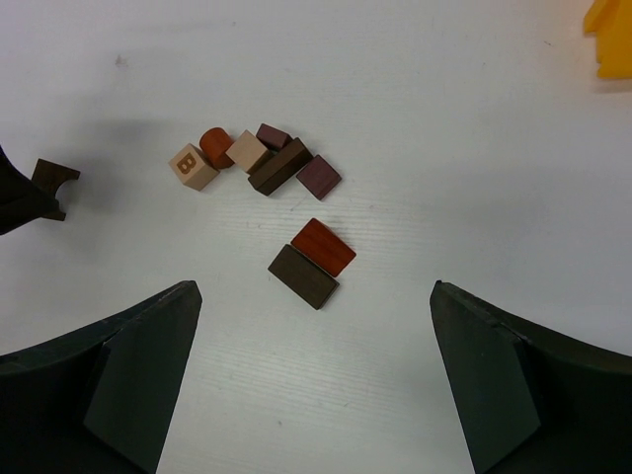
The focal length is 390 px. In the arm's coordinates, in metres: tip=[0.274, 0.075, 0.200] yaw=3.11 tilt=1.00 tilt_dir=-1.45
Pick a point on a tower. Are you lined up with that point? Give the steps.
Tower: pixel (311, 262)
Spot straight below the gripper: (368, 286)
Error right in the picture ≈ -0.049 m
Error up in the picture ≈ 0.022 m
Picture right, in the arm's axes = (cos(yaw), sin(yaw)) = (cos(3.11), sin(3.11)) = (-1.000, 0.032)
Picture up, in the arm's axes = (-sin(yaw), cos(yaw)) = (-0.032, -1.000)
Move = error right * picture right + error up * picture up = -0.049 * (-1.000, 0.032) + 0.022 * (-0.032, -1.000) = (0.048, -0.024) m
New position = tip + move = (0.274, 0.075) + (0.048, -0.024) = (0.322, 0.051) m
Distance to move = sqrt(0.048^2 + (-0.024)^2) = 0.054 m
Lined up (within 0.02 m)? 0.054 >= 0.02, so no
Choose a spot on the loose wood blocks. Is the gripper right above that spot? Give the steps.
Loose wood blocks: pixel (251, 158)
Spot straight below the gripper: (368, 286)
Error right in the picture ≈ -0.100 m
Error up in the picture ≈ 0.116 m
Picture right, in the arm's axes = (cos(yaw), sin(yaw)) = (cos(3.11), sin(3.11)) = (-1.000, 0.032)
Picture up, in the arm's axes = (-sin(yaw), cos(yaw)) = (-0.032, -1.000)
Move = error right * picture right + error up * picture up = -0.100 * (-1.000, 0.032) + 0.116 * (-0.032, -1.000) = (0.096, -0.119) m
New position = tip + move = (0.274, 0.075) + (0.096, -0.119) = (0.370, -0.044) m
Distance to move = sqrt(0.096^2 + (-0.119)^2) = 0.153 m
Lined up (within 0.02 m)? 0.153 >= 0.02, so no
